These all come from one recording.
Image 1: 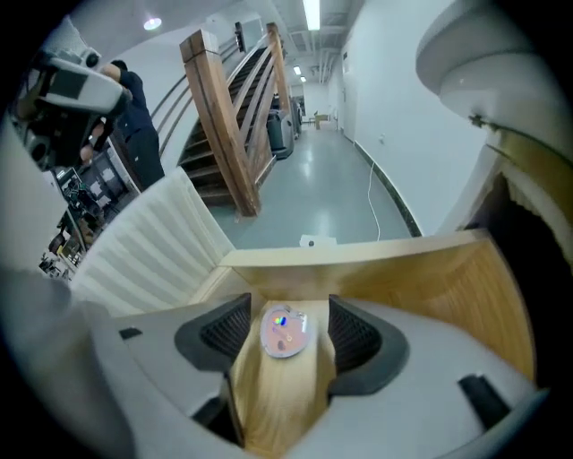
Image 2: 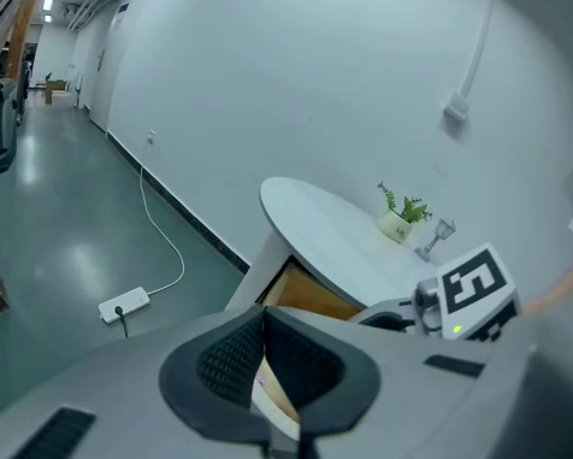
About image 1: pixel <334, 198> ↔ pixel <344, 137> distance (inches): 110.4
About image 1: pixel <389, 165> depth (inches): 42.9
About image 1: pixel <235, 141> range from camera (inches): 28.8
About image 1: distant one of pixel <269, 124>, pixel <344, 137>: pixel <344, 137>
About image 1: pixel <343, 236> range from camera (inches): 35.1
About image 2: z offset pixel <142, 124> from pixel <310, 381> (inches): 45.2
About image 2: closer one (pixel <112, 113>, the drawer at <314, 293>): drawer at <314, 293>
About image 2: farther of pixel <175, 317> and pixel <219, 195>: pixel <219, 195>
